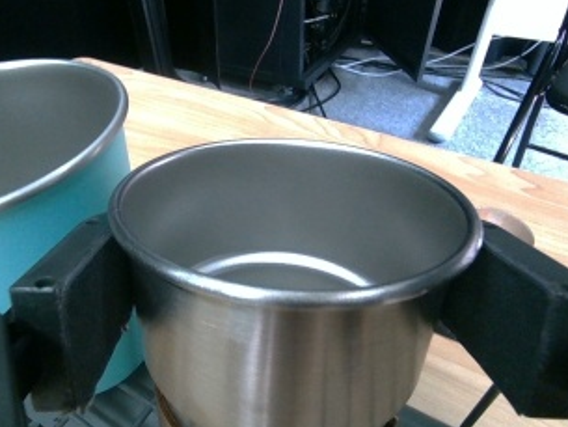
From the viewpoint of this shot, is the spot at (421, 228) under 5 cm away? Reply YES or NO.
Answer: NO
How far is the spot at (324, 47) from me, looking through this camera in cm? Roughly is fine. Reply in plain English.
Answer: 179 cm from the camera.
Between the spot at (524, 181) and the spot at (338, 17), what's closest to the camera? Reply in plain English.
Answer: The closer one is the spot at (524, 181).
